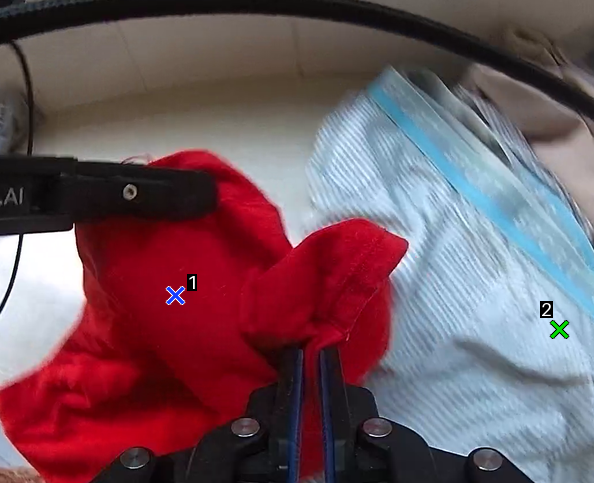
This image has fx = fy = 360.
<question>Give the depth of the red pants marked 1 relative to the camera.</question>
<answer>Around 0.118 m.</answer>
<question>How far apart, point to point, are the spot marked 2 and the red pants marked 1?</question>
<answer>Around 0.212 m.</answer>
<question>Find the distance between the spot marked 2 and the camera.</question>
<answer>Around 0.170 m.</answer>
